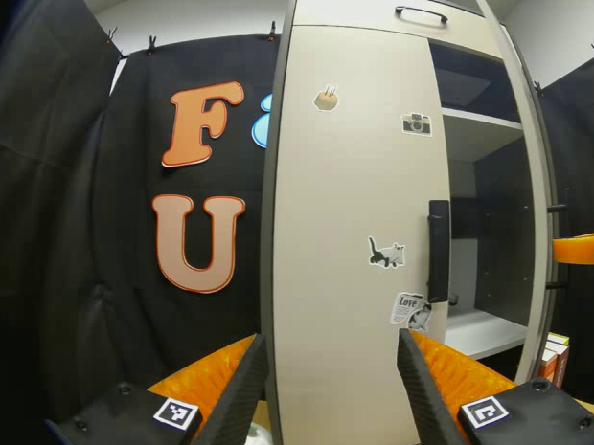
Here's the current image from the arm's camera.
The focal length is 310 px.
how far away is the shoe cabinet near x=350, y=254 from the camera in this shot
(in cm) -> 40.3 centimetres
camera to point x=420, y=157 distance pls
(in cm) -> 41.4 centimetres
